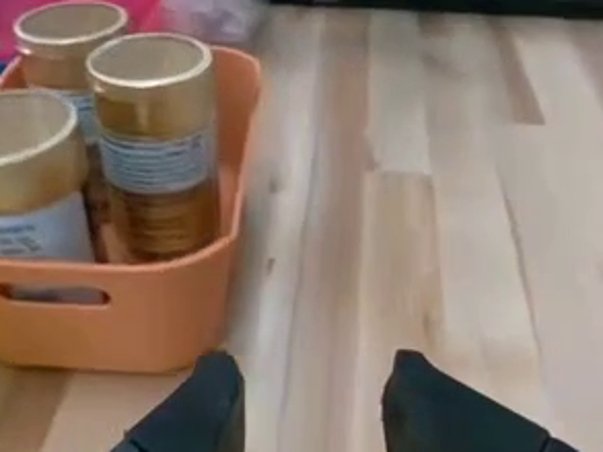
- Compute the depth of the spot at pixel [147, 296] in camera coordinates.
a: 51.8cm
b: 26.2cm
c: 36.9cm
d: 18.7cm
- b
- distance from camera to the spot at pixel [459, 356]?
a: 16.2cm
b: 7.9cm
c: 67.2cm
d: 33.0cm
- d
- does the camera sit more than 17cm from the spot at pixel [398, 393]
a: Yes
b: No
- b
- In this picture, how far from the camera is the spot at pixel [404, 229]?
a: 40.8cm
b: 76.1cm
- a
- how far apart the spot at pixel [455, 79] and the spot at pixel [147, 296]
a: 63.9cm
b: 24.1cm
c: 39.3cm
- c
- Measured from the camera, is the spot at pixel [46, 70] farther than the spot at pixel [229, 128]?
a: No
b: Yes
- a
